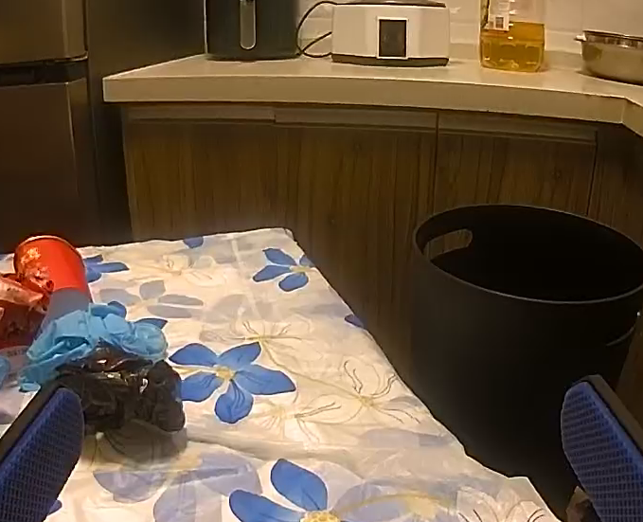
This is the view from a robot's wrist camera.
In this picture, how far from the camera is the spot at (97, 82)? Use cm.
103.0 cm
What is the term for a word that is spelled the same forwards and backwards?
A palindrome
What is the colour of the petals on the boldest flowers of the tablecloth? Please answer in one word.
Blue
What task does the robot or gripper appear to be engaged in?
Clearing rubbish from a table
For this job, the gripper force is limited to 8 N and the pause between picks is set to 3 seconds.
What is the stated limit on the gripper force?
8 N
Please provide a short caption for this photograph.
Gripper at a floral-covered kitchen table
